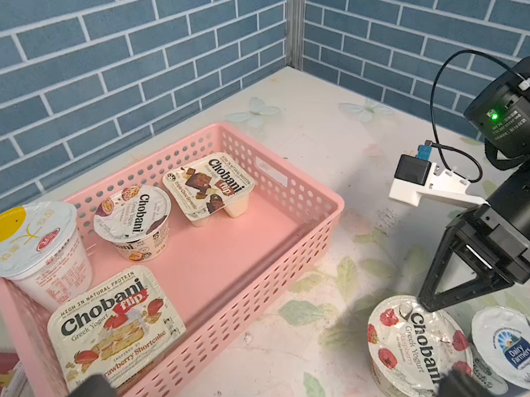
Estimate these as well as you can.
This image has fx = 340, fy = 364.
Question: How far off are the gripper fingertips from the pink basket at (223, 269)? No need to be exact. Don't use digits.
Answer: Thirty-five centimetres

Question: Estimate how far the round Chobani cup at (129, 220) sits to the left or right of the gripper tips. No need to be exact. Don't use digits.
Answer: Eighteen centimetres to the left

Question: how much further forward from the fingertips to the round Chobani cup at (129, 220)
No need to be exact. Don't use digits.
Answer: Thirty centimetres

